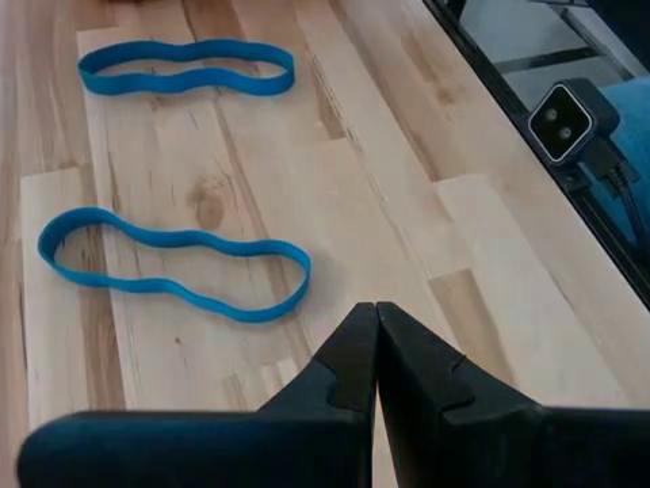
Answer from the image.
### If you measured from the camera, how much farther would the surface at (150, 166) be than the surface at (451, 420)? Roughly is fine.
10 inches

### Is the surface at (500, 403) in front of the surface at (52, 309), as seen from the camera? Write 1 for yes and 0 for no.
1

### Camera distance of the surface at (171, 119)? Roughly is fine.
13 inches

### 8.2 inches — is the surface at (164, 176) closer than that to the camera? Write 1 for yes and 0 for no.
0

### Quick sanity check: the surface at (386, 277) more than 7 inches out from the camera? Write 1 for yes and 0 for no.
1

